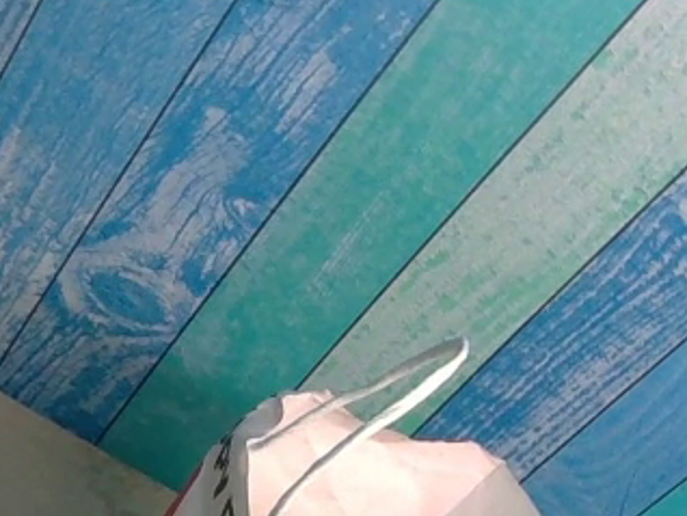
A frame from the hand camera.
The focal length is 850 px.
Query: What's the distance from my viewpoint to the plank walls near (409, 89)?
1) 255 mm
2) 535 mm
Result: 2) 535 mm
Query: camera to the spot at (389, 20) distance pls
1) 1056 mm
2) 517 mm
Result: 2) 517 mm
Query: From the spot at (389, 20), how far is the plank walls near (409, 89)?
1) 43 mm
2) 9 mm
3) 16 mm
4) 26 mm
Result: 1) 43 mm
